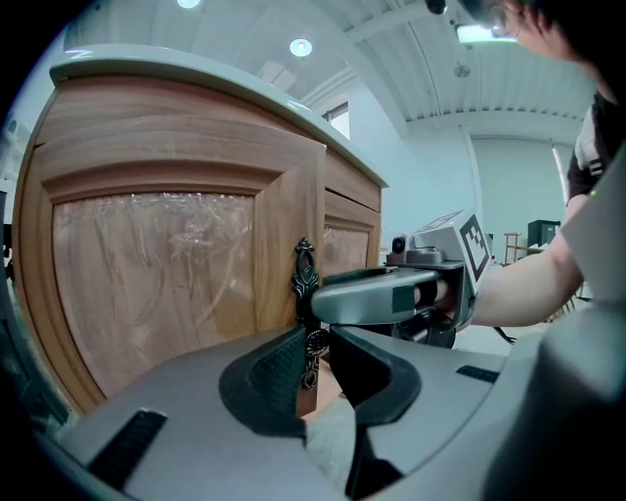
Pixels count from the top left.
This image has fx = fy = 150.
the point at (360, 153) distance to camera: 24 cm
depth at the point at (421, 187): 212 cm
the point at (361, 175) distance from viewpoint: 28 cm
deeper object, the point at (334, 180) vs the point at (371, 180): the point at (371, 180)
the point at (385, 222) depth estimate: 261 cm
